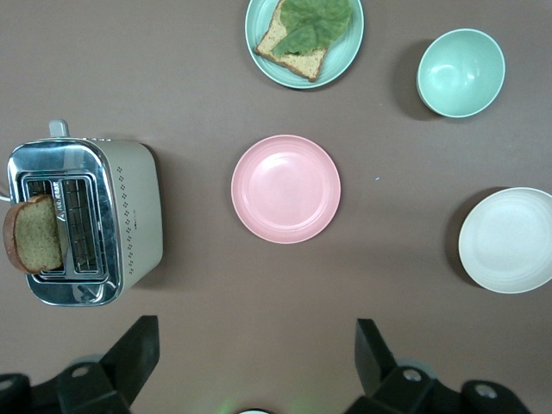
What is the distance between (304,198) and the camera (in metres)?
0.626

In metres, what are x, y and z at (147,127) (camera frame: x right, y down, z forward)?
(-0.247, -0.157, 0.625)

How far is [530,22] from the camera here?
557 mm

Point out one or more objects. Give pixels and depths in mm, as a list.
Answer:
- beige plate (509, 240): 603 mm
- pale pink plate (285, 188): 626 mm

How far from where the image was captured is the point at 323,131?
60.8 centimetres

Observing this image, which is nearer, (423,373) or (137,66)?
(423,373)

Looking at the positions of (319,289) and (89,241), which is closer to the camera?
(89,241)

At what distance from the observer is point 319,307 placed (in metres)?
0.665

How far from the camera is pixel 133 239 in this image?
526mm

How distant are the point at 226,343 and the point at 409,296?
381 mm

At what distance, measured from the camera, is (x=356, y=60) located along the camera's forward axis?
583mm

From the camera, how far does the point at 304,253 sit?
64.9cm

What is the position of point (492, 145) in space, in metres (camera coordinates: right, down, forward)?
(0.381, -0.117, 0.592)

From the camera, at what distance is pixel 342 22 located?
0.547 metres

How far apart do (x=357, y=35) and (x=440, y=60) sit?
0.482 ft

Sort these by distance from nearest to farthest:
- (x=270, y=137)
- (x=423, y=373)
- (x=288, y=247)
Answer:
(x=423, y=373) < (x=270, y=137) < (x=288, y=247)

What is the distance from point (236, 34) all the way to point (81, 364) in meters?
0.601

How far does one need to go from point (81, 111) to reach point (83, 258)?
295 millimetres
